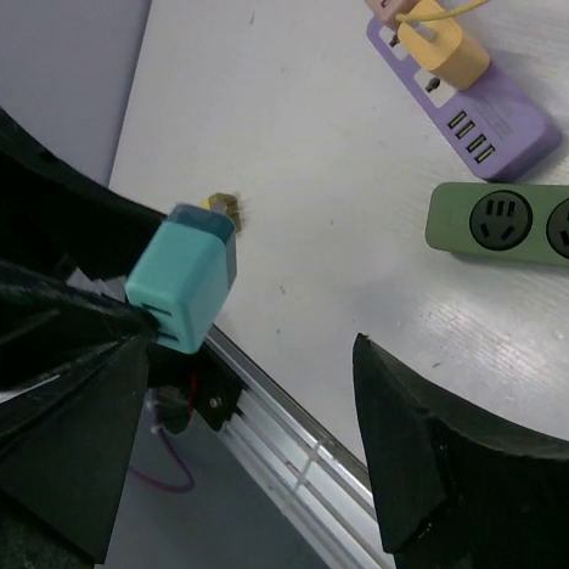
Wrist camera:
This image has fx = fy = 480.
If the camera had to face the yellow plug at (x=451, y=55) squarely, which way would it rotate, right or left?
Right
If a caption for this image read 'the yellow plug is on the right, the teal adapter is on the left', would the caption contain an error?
No
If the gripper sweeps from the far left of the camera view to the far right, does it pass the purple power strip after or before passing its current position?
After
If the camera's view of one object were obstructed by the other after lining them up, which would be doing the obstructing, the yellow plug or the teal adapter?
The teal adapter
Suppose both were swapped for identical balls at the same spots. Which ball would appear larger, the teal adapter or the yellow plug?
The teal adapter
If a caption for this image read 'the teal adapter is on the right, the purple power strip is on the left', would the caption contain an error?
Yes
